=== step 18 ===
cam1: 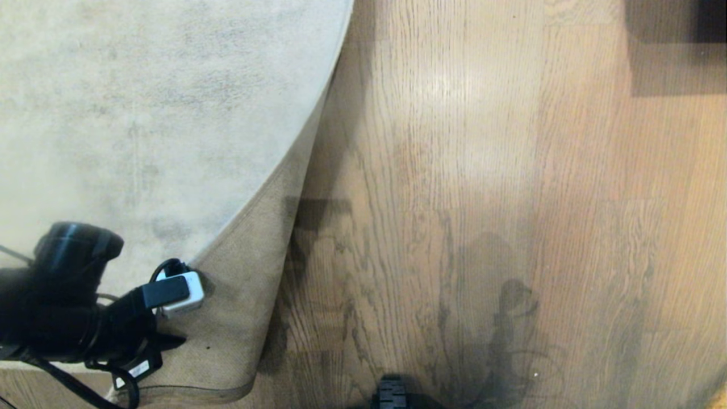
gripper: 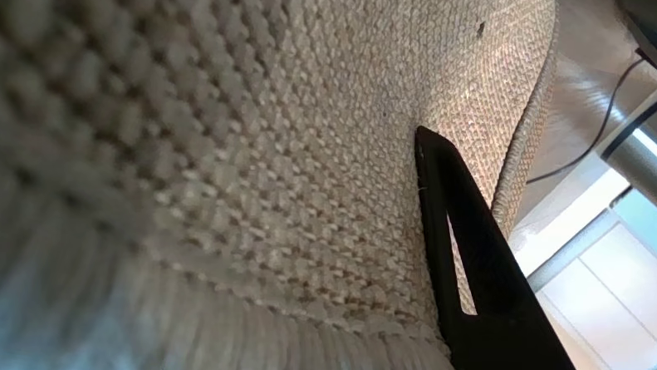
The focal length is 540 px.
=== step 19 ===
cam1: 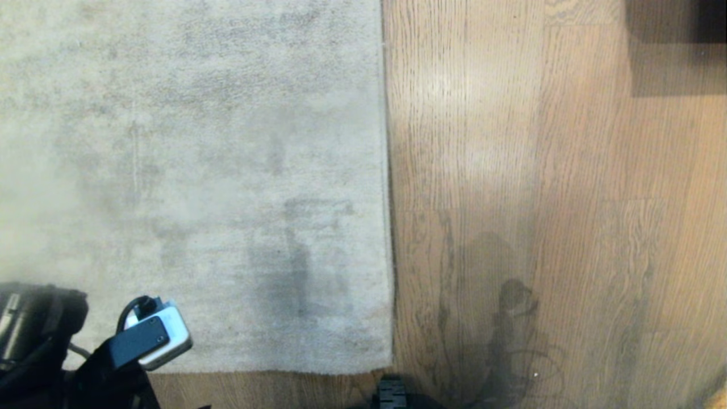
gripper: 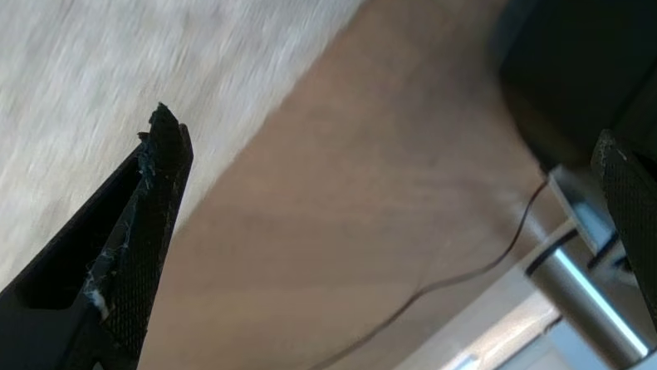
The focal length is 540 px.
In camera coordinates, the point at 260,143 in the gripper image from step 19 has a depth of 43 cm.
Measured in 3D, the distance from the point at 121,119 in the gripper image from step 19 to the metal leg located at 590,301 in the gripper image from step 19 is 110 cm.
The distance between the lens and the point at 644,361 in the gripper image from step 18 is 226 cm.
